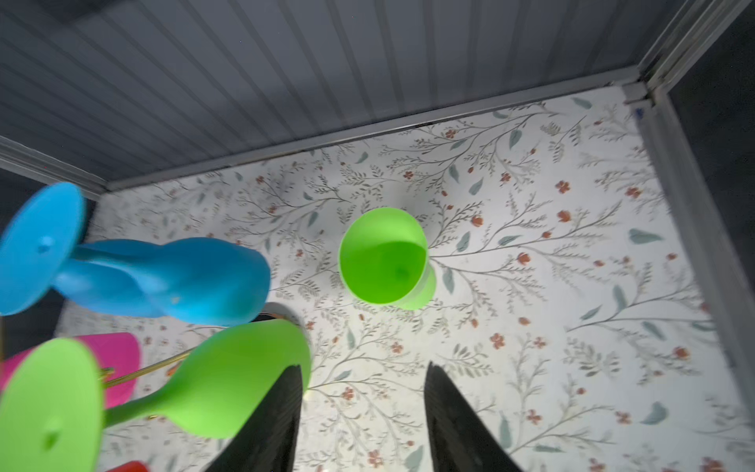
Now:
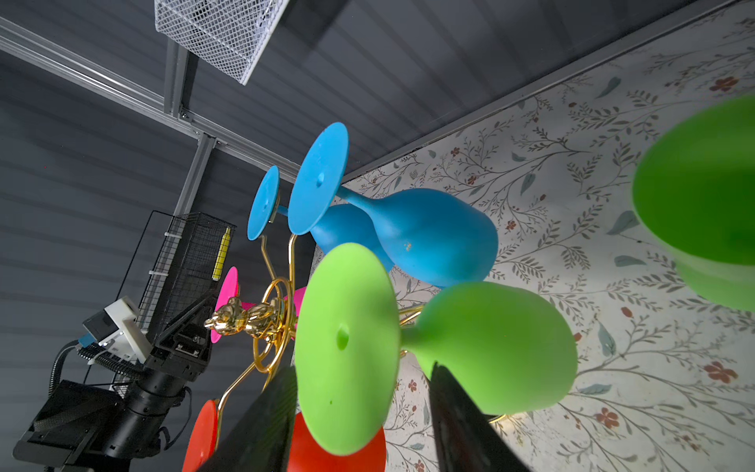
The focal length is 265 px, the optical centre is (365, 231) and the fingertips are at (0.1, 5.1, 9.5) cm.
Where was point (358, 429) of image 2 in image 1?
out of view
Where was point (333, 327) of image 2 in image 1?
[38, 430]
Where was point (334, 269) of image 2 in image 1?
[43, 366]
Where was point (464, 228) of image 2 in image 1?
[239, 273]
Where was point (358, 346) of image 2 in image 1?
[69, 441]
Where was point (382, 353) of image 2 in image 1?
[83, 449]
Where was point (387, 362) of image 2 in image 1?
[86, 458]
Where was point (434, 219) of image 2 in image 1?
[206, 270]
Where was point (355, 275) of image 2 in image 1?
[65, 371]
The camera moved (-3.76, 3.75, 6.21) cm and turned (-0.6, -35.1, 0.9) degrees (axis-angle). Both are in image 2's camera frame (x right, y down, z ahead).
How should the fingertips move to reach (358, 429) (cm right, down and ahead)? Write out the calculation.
Match in image 1: out of view, so can't triangulate
Depth ~ 8.8 cm
Right of the camera ~ -0.3 cm
Down from the camera ~ 6.1 cm
From the fingertips = (right, down, depth) - fingertips = (-0.3, 6.1, 8.8) - (0.1, 5.1, 9.5) = (-0.4, 1.0, -0.7) cm
Would the fingertips close on that exact spot? yes
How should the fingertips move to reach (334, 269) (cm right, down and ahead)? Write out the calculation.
Match in image 1: (43, 366)
Lens distortion: small, but non-square pixels can throw off triangulation
Depth ~ 12.6 cm
Right of the camera = (x - centre x) * depth / focal length = (334 - 365) * 12.6 / 265 = -1.5 cm
Down from the camera = (y - centre y) * depth / focal length = (269 - 231) * 12.6 / 265 = 1.8 cm
From the fingertips = (right, down, depth) - fingertips = (-1.5, 1.8, 12.6) - (0.1, 5.1, 9.5) = (-1.6, -3.3, 3.1) cm
Would the fingertips close on that exact spot? no
